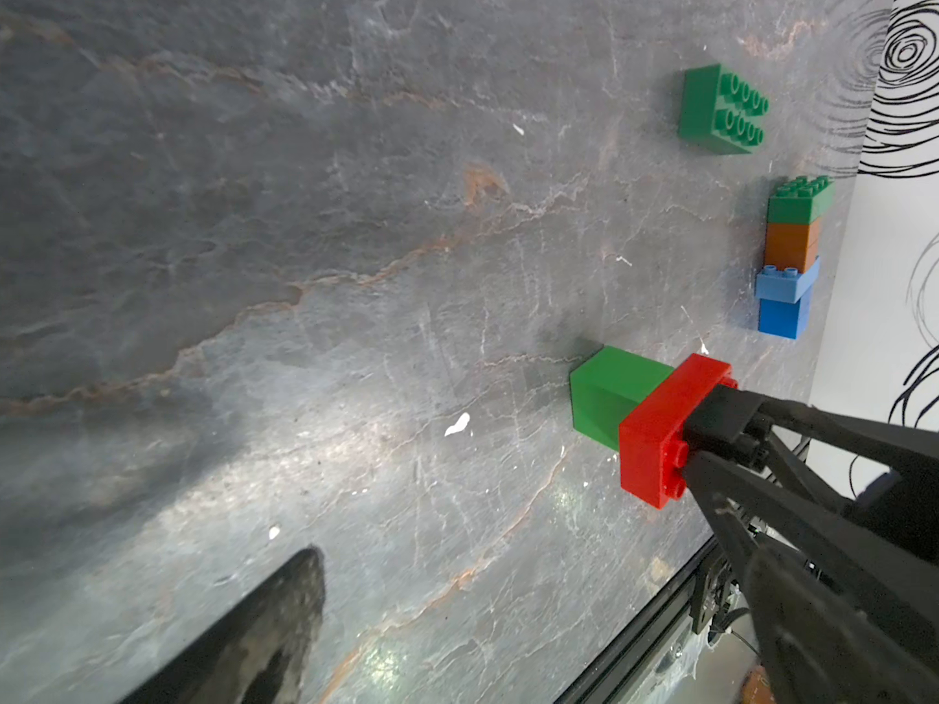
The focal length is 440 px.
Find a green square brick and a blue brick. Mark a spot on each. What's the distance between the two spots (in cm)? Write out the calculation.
Green square brick: at (802, 197), depth: about 34.1 cm
Blue brick: at (780, 284), depth: about 36.0 cm
Gap across the image: about 6.3 cm
Depth gap = 36.0 - 34.1 = 1.9 cm
Distance = sqrt(gap across the image^2 + depth gap^2) = sqrt(6.3^2 + 1.9^2) = 6.6 cm
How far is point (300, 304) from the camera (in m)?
0.116
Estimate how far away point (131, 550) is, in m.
0.100
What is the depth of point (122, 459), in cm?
9.6
